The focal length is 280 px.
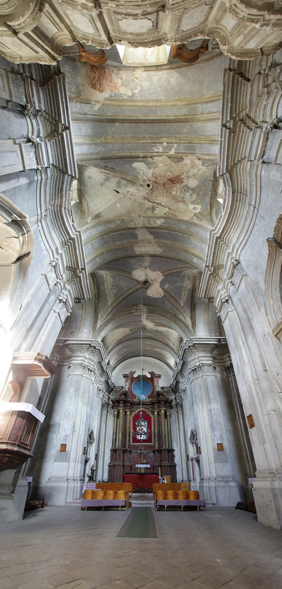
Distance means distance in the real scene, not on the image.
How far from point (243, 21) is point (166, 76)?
4.43m

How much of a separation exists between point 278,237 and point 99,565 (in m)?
5.65

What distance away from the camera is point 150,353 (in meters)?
21.3

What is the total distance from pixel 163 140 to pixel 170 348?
1300 cm

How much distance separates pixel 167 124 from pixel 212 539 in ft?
30.5

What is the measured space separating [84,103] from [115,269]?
22.2 ft

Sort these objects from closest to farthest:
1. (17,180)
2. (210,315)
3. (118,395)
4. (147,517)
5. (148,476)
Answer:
(17,180)
(147,517)
(210,315)
(148,476)
(118,395)

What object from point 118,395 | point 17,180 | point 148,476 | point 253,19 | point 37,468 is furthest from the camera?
point 118,395

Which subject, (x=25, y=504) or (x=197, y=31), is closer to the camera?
(x=197, y=31)

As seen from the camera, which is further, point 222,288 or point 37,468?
point 37,468

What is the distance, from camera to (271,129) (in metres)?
5.20

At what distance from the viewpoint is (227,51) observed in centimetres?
392

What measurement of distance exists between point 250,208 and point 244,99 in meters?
2.21

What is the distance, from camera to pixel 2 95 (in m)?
4.85

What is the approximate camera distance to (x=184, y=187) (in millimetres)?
9328

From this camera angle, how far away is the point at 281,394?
5258mm

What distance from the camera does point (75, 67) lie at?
668 centimetres

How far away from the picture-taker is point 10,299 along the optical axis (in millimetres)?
5984

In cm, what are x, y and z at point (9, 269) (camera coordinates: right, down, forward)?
(-288, -56, 605)

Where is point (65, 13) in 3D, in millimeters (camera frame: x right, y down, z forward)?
(-967, -3611, 3541)

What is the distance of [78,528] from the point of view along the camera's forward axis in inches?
196

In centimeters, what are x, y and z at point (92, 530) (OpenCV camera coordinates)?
(-85, 415, 485)

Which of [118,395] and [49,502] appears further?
[118,395]
